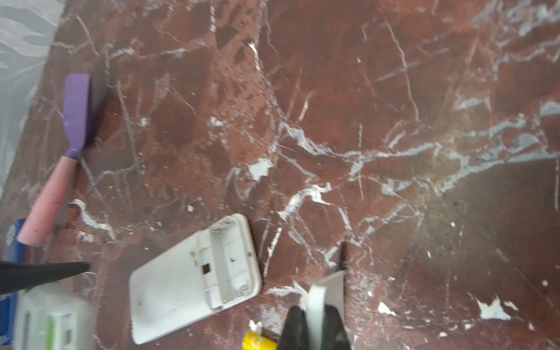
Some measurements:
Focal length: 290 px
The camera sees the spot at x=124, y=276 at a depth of 0.301 m.
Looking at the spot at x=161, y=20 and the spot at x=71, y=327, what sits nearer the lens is the spot at x=71, y=327.
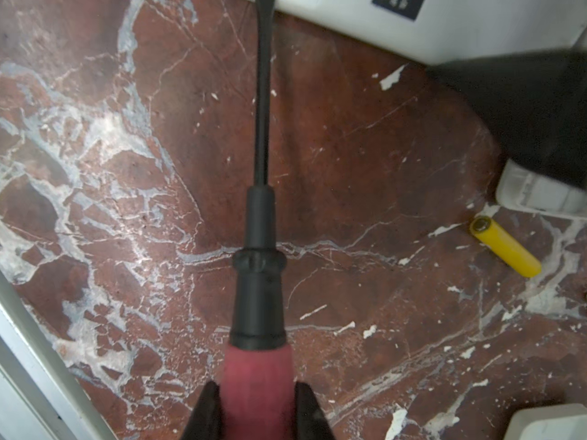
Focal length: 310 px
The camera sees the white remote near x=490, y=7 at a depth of 0.116 m.
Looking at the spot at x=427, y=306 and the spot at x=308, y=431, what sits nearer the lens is the spot at x=308, y=431.
